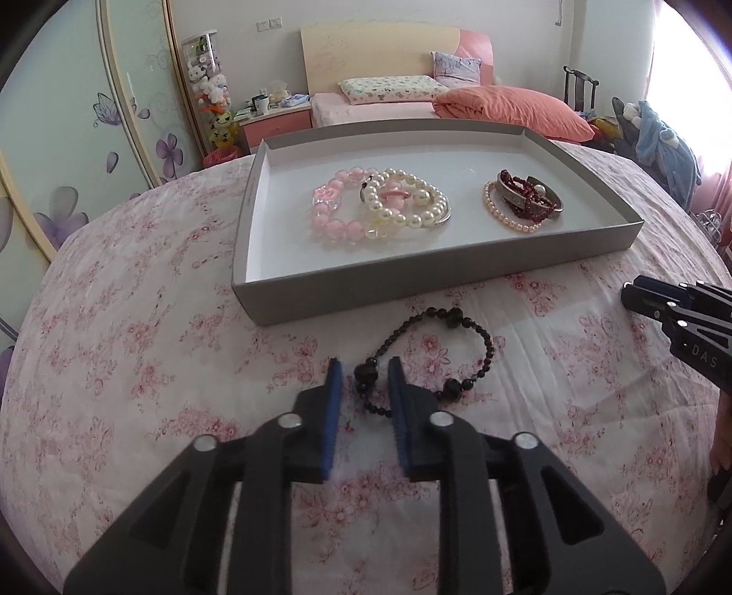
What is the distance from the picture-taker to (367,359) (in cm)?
13.2

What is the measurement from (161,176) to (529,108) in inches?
71.45

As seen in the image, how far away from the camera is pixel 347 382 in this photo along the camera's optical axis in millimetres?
126

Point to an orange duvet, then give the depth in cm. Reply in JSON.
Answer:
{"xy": [513, 110], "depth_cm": 83.7}

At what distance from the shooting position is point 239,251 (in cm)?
13.9

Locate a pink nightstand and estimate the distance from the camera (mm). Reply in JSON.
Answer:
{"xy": [275, 124], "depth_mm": 1455}

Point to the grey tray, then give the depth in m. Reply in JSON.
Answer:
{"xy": [412, 286], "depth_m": 0.145}

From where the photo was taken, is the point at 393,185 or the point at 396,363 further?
the point at 393,185

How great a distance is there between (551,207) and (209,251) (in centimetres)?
26.9

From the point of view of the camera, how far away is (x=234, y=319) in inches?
5.92

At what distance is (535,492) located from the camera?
0.04m

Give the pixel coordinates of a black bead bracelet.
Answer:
[462,348]

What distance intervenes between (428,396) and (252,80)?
220.3 centimetres

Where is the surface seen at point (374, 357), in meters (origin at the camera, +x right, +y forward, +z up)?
(0.005, 0.132, -0.028)

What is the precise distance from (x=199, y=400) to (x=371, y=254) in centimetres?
13.1

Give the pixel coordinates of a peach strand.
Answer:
(512,224)

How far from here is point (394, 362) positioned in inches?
4.56

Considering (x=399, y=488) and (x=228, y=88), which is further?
(x=228, y=88)

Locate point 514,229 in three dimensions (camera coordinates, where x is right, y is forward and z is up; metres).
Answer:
(0.111, 0.184, 0.051)

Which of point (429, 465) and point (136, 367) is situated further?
point (136, 367)

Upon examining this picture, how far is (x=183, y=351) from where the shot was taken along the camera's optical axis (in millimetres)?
137

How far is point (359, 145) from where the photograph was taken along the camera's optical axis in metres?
0.27
